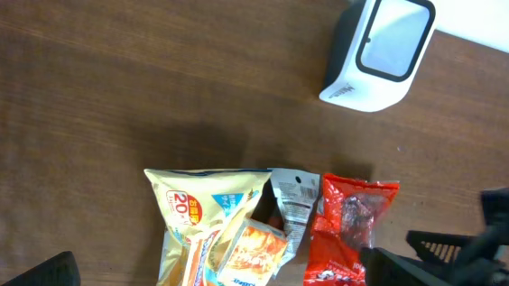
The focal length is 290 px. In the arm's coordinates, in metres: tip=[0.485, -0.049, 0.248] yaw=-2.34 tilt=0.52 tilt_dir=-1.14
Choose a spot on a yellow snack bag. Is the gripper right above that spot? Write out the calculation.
Yellow snack bag: at (207, 198)
Where the gripper would land: (182, 203)
Gap right in the image ≈ 0.024 m
Gap up in the image ≈ 0.004 m
Image right, in the arm's axes = (cos(yaw), sin(yaw)) = (cos(-2.34), sin(-2.34)) = (-0.696, -0.718)
Image up, in the arm's axes = (-sin(yaw), cos(yaw)) = (0.718, -0.696)
Move = gap right * image right + gap up * image up = 0.024 * (-0.696, -0.718) + 0.004 * (0.718, -0.696) = (-0.014, -0.020) m
Target = tip + move = (0.485, -0.049) + (-0.014, -0.020) = (0.471, -0.069) m
Length of the move = sqrt((-0.014)^2 + (-0.020)^2) = 0.024 m
Lined up (within 0.02 m)? 0.024 >= 0.02, so no
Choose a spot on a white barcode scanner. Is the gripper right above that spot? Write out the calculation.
White barcode scanner: at (384, 27)
Where the gripper would land: (182, 203)
Gap right in the image ≈ 0.213 m
Gap up in the image ≈ 0.188 m
Image right, in the arm's axes = (cos(yaw), sin(yaw)) = (cos(-2.34), sin(-2.34)) = (-0.696, -0.718)
Image up, in the arm's axes = (-sin(yaw), cos(yaw)) = (0.718, -0.696)
Move = gap right * image right + gap up * image up = 0.213 * (-0.696, -0.718) + 0.188 * (0.718, -0.696) = (-0.013, -0.284) m
Target = tip + move = (0.485, -0.049) + (-0.013, -0.284) = (0.472, -0.333) m
Length of the move = sqrt((-0.013)^2 + (-0.284)^2) = 0.284 m
Lined up (within 0.02 m)? 0.284 >= 0.02, so no
